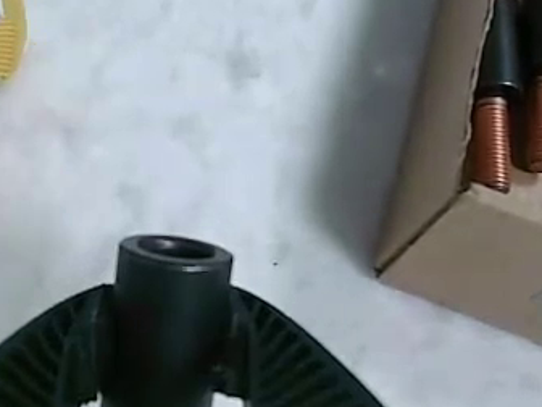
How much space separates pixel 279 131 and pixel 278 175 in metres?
0.014

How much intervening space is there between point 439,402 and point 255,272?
0.054 m

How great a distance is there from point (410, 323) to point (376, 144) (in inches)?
2.15

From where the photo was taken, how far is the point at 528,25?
0.222m

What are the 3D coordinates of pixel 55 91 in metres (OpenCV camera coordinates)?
(-0.061, -0.032, 0.202)

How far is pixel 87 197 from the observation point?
0.621 feet

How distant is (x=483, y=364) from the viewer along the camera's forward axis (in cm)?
18.9

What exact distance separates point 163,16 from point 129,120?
0.128ft

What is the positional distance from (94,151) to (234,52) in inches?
2.12

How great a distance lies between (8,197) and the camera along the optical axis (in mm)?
185

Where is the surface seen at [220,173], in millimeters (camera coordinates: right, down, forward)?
(-14, -8, 199)

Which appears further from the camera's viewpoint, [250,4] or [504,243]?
[250,4]

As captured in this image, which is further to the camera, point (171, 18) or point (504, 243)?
point (171, 18)

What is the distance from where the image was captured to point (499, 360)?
0.190 meters

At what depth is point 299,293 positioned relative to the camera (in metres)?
0.186

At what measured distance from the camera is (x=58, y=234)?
0.183 m

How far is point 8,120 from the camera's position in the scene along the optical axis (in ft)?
0.642

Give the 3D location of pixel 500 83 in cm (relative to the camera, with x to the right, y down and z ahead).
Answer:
(6.0, -3.2, 20.2)

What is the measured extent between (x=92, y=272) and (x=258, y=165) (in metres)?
0.055

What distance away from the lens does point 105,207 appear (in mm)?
189
